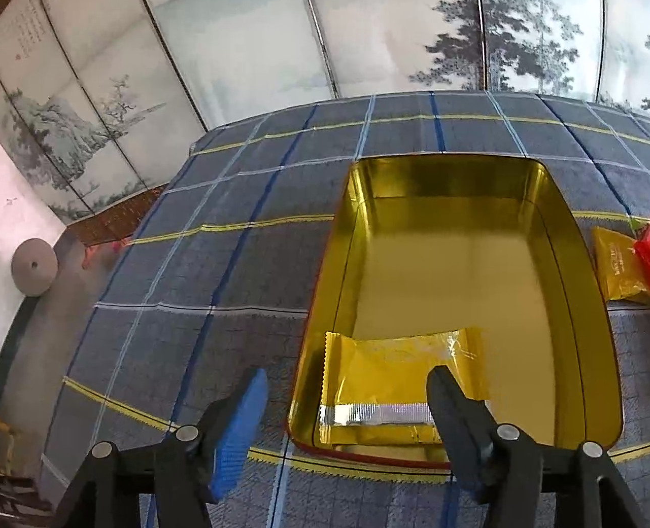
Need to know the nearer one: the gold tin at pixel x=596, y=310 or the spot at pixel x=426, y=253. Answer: gold tin at pixel x=596, y=310
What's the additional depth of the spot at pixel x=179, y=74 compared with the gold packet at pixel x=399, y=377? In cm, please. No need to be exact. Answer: 71
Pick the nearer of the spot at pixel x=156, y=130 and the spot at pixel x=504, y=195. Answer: spot at pixel x=504, y=195
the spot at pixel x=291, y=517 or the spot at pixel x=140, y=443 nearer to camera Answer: spot at pixel x=291, y=517
